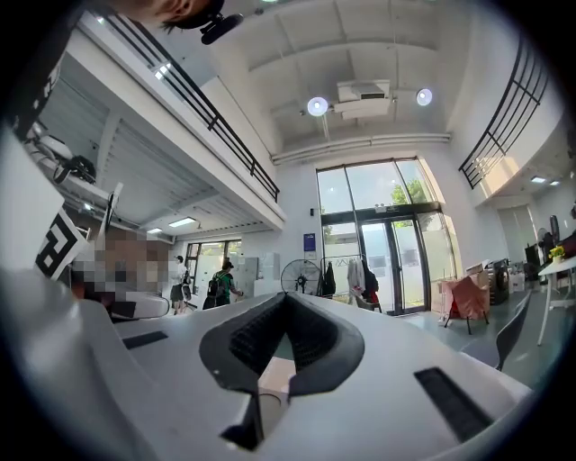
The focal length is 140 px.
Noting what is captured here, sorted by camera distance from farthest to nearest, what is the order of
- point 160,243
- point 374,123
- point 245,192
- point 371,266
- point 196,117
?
point 160,243
point 374,123
point 371,266
point 245,192
point 196,117

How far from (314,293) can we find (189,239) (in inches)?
219.13

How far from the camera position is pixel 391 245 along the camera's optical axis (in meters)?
2.896

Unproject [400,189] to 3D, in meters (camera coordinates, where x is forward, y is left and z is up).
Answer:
(3.152, -3.218, 1.114)

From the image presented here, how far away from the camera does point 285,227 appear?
12.305 ft

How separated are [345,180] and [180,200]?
4.416 meters

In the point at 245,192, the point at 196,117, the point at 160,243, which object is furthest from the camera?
the point at 160,243

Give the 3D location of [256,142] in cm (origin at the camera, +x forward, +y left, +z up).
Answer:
(341.3, 86.5, 241.2)

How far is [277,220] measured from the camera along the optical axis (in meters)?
3.502

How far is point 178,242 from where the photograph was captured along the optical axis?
5466mm

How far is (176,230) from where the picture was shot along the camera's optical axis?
4.766m

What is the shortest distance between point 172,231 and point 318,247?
596.7cm

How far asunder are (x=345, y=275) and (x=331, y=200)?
2058 mm

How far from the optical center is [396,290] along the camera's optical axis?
254.2 centimetres

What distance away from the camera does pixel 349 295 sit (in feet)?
7.861

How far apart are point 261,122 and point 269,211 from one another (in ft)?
9.168

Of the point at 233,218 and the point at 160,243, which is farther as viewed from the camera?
the point at 160,243

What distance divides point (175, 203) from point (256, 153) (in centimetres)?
244.3

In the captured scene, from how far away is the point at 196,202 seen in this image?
7.854 ft

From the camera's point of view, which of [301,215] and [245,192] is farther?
[301,215]

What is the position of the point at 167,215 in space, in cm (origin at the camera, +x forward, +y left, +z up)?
(294.5, 319.9, 34.7)

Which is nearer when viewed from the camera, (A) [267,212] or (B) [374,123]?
(A) [267,212]

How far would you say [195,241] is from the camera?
17.025 feet
